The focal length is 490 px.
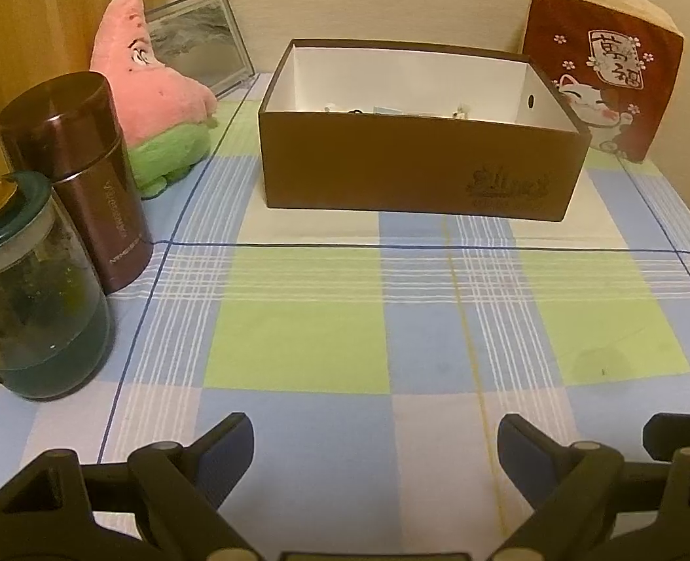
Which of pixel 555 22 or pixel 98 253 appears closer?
pixel 98 253

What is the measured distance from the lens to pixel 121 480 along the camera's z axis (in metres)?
0.085

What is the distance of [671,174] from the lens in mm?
933

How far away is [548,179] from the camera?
48.9cm

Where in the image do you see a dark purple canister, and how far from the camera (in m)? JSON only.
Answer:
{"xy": [82, 176], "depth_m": 0.362}

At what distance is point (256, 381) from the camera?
380mm

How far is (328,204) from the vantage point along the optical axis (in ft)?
1.743

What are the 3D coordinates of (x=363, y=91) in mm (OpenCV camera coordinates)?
(23, -275, 676)

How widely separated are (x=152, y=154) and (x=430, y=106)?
1.325ft

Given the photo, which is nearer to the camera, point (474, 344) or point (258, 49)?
point (474, 344)

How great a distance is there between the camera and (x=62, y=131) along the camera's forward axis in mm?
334

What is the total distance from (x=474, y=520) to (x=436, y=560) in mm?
278

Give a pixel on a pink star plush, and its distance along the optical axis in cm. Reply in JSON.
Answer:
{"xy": [147, 84], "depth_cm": 48.1}

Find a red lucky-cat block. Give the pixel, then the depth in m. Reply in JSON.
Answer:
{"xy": [605, 78], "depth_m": 0.587}

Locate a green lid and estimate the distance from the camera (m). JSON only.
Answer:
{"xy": [29, 201], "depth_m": 0.289}

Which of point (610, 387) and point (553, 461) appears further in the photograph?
point (610, 387)

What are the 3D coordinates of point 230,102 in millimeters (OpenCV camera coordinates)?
(-185, -284, 729)

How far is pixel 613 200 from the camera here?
56.9 centimetres

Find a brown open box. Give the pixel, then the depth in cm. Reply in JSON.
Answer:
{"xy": [422, 163], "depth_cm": 48.5}

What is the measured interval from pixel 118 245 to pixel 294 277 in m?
0.173

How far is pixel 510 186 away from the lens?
1.641ft

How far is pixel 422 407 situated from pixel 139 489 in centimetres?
30.3
